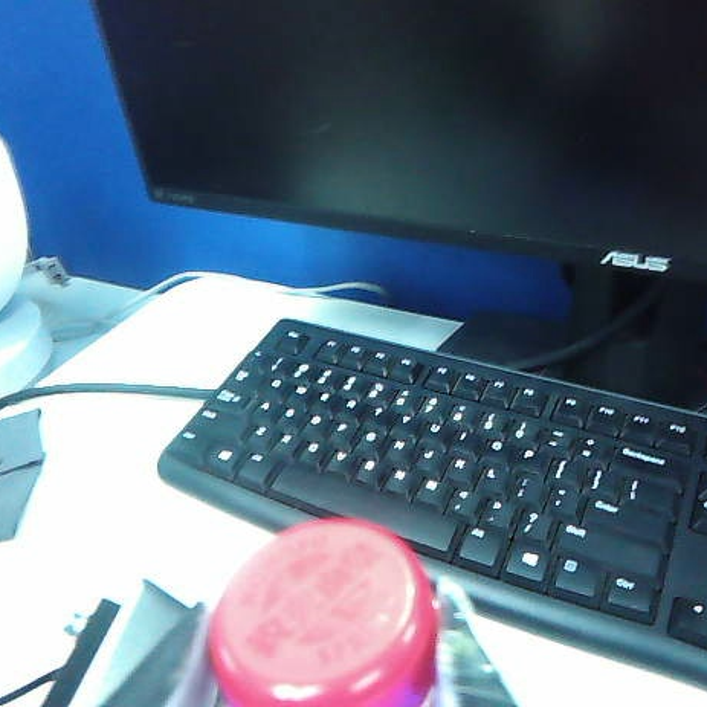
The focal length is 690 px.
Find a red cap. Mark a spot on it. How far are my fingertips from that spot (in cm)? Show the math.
Where the fingertips would meet: pixel (324, 608), depth ~ 9.6 cm
Red cap: pixel (327, 622), depth ~ 8.9 cm
Ahead = object depth - fingertip depth = 8.9 - 9.6 = -0.7 cm
Right of the fingertips ~ 0.1 cm
Down from the fingertips ~ -0.1 cm
Straight-line distance = sqrt(ahead**2 + right**2 + down**2) = sqrt((-0.7)**2 + 0.1**2 + (-0.1)**2) = 0.7 cm
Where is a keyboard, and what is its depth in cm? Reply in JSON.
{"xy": [687, 545], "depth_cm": 33.7}
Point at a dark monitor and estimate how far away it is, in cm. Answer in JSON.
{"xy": [663, 125], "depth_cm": 30.0}
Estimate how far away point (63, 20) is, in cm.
59.3
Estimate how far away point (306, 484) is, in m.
0.39
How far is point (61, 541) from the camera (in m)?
0.40
